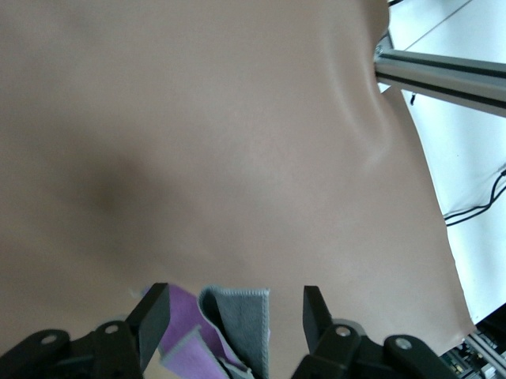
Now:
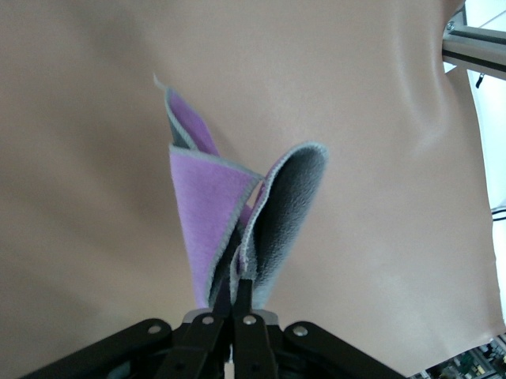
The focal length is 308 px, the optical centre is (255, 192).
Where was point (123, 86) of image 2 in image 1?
[50, 131]
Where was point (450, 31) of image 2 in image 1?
[379, 55]
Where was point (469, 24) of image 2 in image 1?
[395, 48]
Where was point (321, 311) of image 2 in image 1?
[295, 338]
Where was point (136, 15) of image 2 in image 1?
[56, 56]
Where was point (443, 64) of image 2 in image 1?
[378, 85]
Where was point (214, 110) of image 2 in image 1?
[155, 147]
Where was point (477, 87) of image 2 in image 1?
[411, 104]
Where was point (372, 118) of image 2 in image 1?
[319, 141]
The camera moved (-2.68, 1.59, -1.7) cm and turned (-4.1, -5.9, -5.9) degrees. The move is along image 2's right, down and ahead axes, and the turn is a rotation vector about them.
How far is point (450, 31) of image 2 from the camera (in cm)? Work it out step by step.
Same point in image 1: (379, 55)
Lens distortion: small
Corrected for the turn = (379, 55) rotated by (4.1, 5.9, 5.9) degrees = (439, 36)
Shift in x = 439 - 450 = -11 px
Pixels from centre = 439 - 255 = 184 px
Depth = (focal length * move right - pixels from centre * move ahead) / shift = (308 * (-2.68) - 184 * (-1.7)) / (-11) = (-825.44 - (-312.8)) / (-11) = -512.64 / (-11) = 46.6 cm
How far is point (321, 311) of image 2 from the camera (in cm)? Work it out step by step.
Same point in image 1: (295, 338)
Lens distortion: small
Corrected for the turn = (295, 338) rotated by (4.1, 5.9, 5.9) degrees = (312, 319)
Shift in x = 312 - 321 = -9 px, too small to triangulate
Depth ~ 80.8 cm
